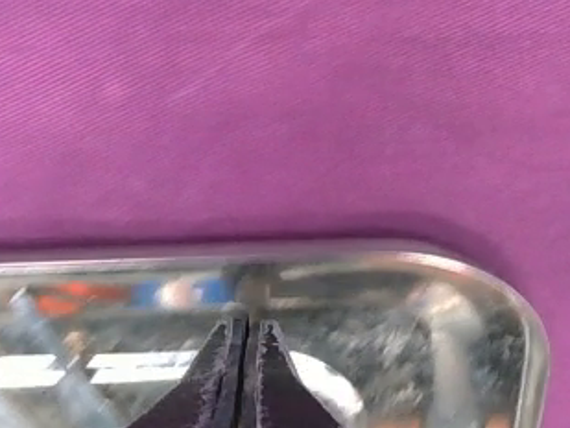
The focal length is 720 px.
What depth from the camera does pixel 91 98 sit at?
129 mm

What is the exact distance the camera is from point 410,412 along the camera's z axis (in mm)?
168

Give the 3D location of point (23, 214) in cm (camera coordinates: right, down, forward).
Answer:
(-5.2, 0.0, 14.2)

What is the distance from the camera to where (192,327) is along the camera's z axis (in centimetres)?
15.6

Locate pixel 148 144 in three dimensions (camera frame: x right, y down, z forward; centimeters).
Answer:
(-2.5, -1.3, 13.4)

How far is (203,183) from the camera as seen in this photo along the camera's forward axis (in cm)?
13.8

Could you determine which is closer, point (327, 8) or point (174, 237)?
point (327, 8)

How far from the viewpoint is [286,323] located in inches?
6.09

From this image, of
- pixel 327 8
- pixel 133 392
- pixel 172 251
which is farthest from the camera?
pixel 133 392

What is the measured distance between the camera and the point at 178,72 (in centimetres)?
12.7

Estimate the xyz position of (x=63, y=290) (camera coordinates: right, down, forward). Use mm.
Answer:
(-46, 16, 149)

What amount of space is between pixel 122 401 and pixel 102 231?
46mm

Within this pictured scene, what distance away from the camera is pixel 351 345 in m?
0.158

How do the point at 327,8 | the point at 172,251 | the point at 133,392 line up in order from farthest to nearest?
the point at 133,392
the point at 172,251
the point at 327,8

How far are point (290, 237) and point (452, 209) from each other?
0.106 ft

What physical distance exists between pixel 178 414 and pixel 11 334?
0.251 feet

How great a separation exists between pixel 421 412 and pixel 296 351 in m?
0.035

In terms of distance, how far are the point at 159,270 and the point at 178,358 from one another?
25 mm

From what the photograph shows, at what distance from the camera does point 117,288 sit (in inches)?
5.87

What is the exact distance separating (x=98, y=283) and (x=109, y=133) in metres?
0.033

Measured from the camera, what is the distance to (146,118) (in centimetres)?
13.1

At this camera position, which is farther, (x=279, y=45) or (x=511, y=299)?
(x=511, y=299)

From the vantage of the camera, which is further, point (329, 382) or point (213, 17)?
point (329, 382)
